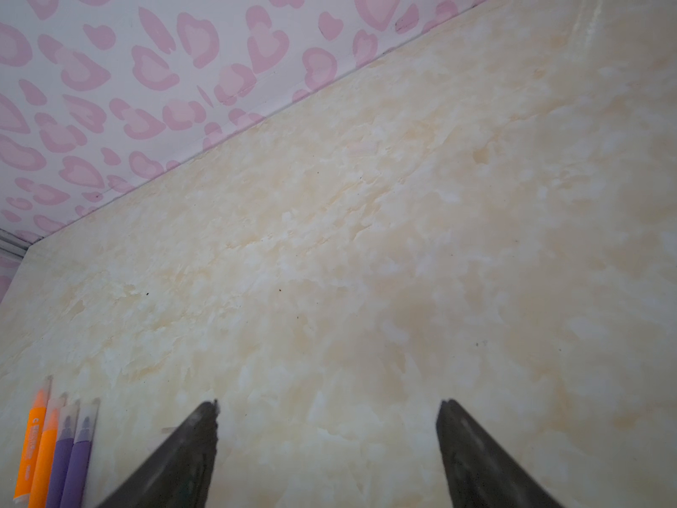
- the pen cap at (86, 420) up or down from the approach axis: down
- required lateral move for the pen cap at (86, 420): left
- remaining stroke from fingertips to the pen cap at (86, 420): 14.8 cm
